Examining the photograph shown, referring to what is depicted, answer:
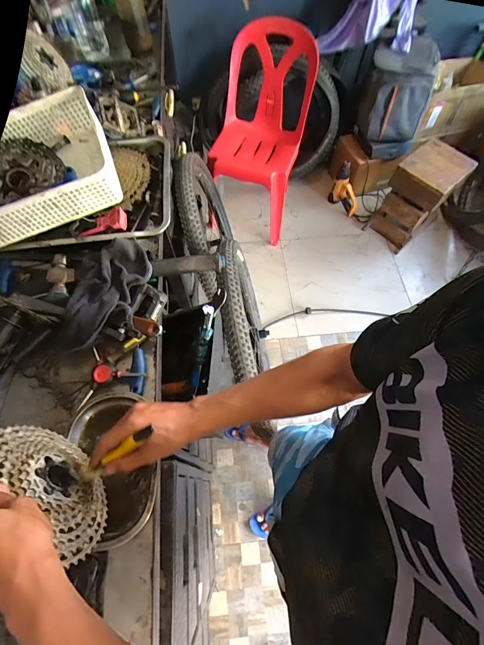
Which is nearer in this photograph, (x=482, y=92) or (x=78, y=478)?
(x=78, y=478)

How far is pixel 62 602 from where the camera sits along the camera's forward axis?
0.270 metres

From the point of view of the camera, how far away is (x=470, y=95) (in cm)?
167.6

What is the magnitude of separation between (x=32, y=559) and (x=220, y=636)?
1.143 meters

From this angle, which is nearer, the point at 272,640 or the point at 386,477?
the point at 386,477

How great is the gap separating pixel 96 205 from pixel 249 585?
4.207 ft

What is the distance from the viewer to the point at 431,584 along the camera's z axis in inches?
7.96

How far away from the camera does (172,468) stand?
0.630 metres

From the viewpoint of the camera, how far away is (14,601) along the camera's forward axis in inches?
10.61

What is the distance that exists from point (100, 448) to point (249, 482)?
95.9 cm

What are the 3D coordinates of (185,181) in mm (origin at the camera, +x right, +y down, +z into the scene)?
(-184, -460, 1053)

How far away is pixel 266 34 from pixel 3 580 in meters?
1.770

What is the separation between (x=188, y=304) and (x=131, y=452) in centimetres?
94.7

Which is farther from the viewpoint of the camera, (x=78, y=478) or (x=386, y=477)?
(x=78, y=478)

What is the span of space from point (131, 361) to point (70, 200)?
12.14 inches

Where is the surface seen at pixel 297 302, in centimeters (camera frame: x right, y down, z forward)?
(27.6, -10.2, 161.5)

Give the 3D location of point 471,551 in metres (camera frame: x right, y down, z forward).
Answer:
(0.118, 0.118, 0.167)

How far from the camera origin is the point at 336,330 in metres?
1.540

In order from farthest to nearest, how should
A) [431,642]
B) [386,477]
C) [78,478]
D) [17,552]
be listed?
[78,478]
[17,552]
[386,477]
[431,642]

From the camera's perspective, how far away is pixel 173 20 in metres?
1.431

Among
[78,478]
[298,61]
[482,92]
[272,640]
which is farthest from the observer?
[482,92]

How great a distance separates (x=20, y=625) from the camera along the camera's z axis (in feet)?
0.868

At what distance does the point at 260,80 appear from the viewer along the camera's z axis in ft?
4.971
